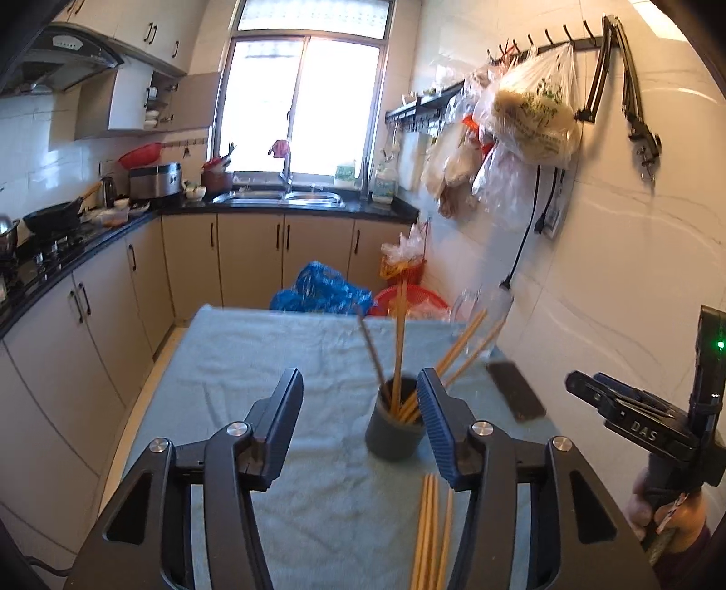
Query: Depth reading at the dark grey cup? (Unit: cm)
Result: Roughly 30.2 centimetres.
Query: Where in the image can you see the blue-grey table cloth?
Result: (x=254, y=363)
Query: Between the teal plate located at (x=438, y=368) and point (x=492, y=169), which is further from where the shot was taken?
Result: I can't answer that: there isn't a teal plate in the photo.
